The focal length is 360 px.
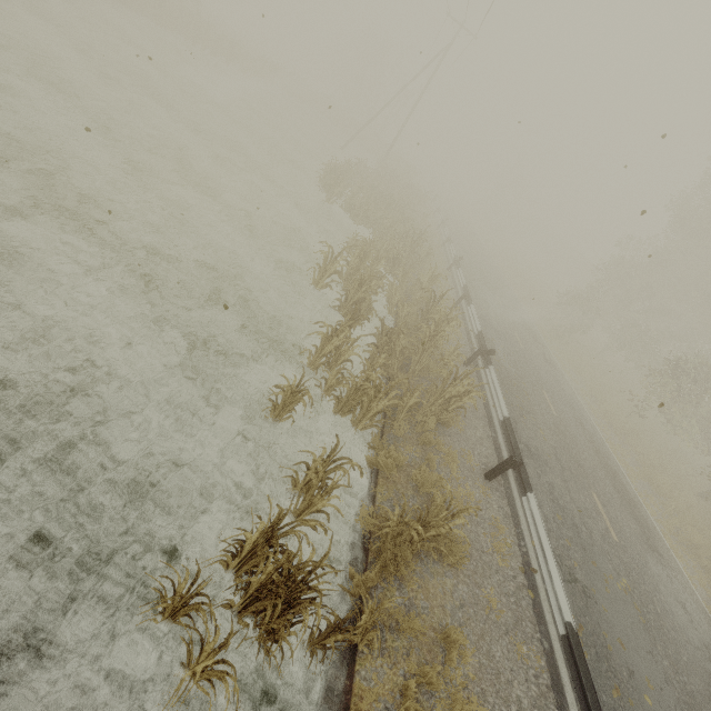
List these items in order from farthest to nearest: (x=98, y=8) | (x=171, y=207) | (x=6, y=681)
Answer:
(x=98, y=8) > (x=171, y=207) > (x=6, y=681)

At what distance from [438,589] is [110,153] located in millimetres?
13959

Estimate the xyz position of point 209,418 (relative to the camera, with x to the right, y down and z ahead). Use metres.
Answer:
(-2.58, 1.11, 6.27)

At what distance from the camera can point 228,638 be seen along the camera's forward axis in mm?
3176

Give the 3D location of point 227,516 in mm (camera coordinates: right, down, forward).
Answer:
(-1909, 2388, 5289)

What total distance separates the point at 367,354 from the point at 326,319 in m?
1.69

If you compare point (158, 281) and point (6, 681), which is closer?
point (6, 681)

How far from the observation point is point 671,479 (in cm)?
1666

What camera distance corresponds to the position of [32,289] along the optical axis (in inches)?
240

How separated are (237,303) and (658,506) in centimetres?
1708

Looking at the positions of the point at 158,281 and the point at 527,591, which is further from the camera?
the point at 158,281

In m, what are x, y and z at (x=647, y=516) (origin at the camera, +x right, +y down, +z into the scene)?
(10.09, 5.56, 12.30)

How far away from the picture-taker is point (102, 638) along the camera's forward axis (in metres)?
3.72

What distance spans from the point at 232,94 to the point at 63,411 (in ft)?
89.1

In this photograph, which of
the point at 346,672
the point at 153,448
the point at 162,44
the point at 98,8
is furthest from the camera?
the point at 162,44

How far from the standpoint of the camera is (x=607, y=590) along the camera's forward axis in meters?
7.89

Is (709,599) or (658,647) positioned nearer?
(658,647)

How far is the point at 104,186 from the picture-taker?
9.34 meters

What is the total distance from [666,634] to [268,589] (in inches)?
379

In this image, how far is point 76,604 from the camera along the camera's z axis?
3781mm

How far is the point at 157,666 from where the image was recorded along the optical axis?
3.80 m
